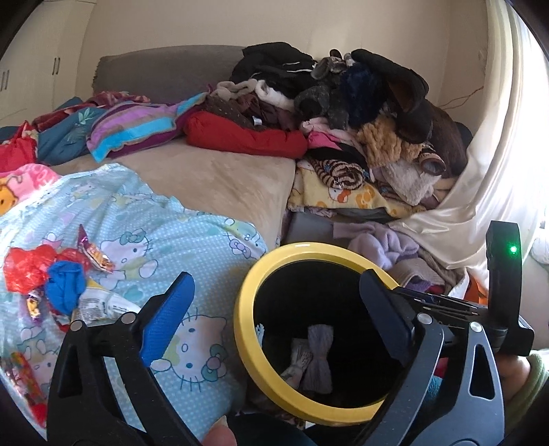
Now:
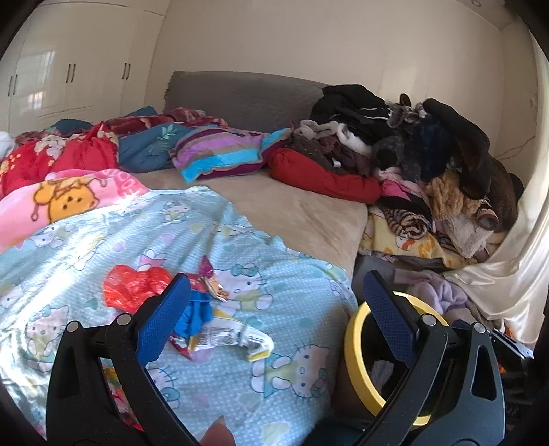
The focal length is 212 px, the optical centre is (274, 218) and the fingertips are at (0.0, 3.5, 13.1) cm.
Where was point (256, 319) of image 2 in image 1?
[137, 288]
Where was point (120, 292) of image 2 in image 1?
[13, 273]
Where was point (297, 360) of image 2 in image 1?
[179, 335]
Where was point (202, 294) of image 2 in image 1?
[76, 264]
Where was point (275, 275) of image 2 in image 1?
[162, 237]
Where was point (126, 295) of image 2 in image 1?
[17, 276]
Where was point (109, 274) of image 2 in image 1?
[5, 259]
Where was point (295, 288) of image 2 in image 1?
[183, 249]
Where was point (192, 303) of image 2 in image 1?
[64, 275]
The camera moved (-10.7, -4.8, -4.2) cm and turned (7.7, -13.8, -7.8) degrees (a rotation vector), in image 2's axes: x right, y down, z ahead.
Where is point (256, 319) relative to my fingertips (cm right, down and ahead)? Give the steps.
In image 1: (137, 288)
Lens distortion: too large to triangulate
Depth by eye ≈ 28.8 cm
Right of the camera ≈ -2.6 cm
Down from the camera ≈ 14.9 cm
Offset = (right, down, depth) − fingertips = (-2.6, 14.9, 28.8) − (0.0, 3.5, 13.1) = (-2.6, 11.4, 15.7) cm
Would closing now pinch that exact spot? no
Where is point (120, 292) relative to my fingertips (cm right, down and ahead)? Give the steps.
In image 1: (13, 273)
Lens distortion: too large to triangulate
Depth by eye ≈ 19.6 cm
Right of the camera ≈ -18.7 cm
Down from the camera ≈ 9.0 cm
Offset = (right, down, depth) − fingertips = (-18.7, 9.0, 19.6) − (0.0, 3.5, 13.1) = (-18.7, 5.5, 6.5) cm
Would closing now pinch that exact spot? no
